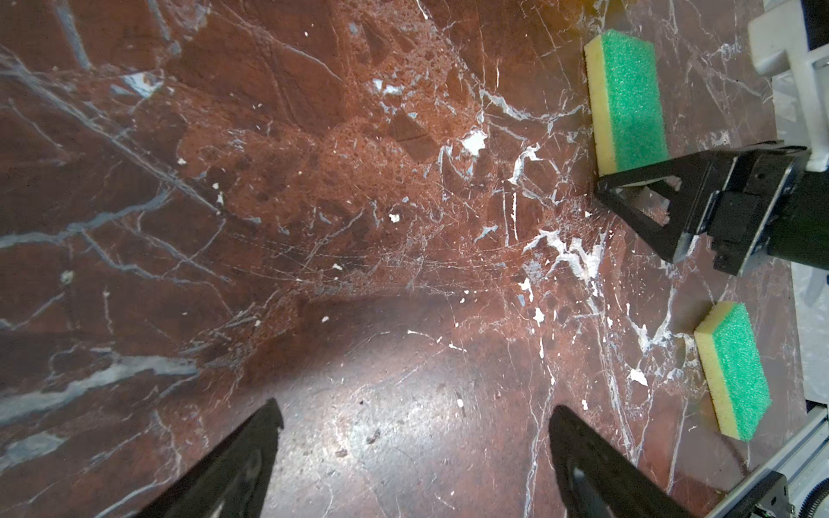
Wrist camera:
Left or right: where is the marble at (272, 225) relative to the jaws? left
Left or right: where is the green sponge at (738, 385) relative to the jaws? right
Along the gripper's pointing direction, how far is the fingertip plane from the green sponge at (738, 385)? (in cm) 14.4
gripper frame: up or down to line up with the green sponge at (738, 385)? down
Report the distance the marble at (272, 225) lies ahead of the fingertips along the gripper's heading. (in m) 0.071
